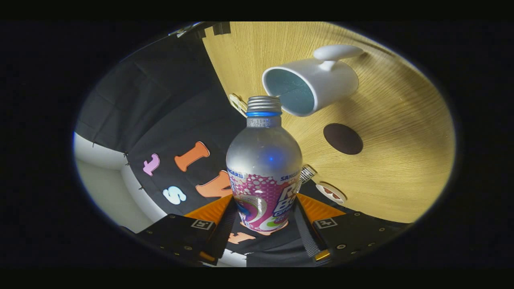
How wide is the silvery aluminium bottle from the gripper's point of view? Around 5.8 centimeters across.
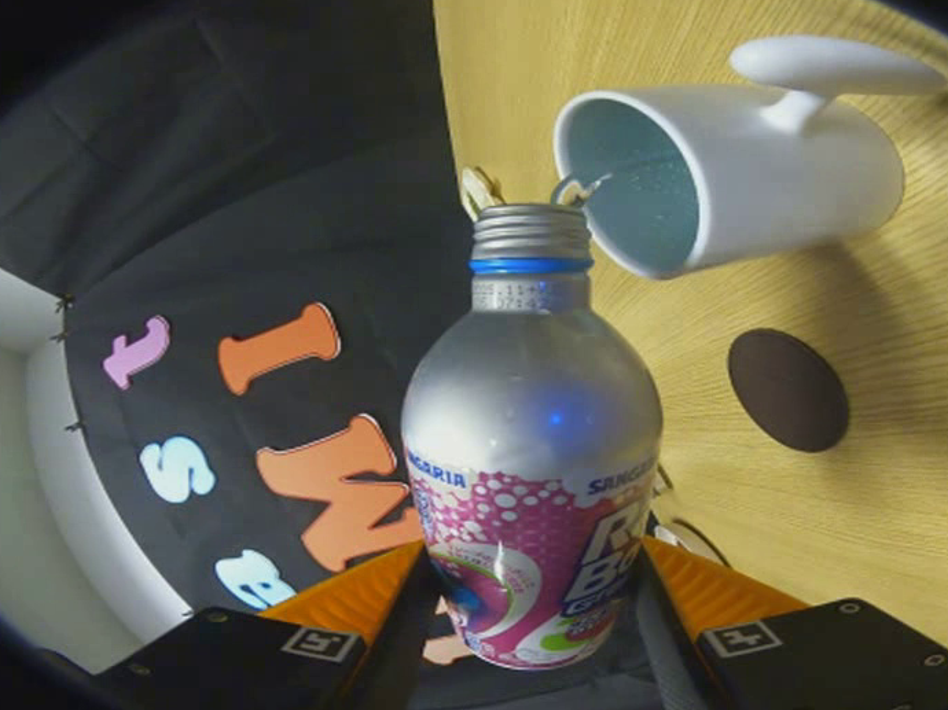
How wide is the silver bottle from the gripper's point of view? Around 5.8 centimeters across.
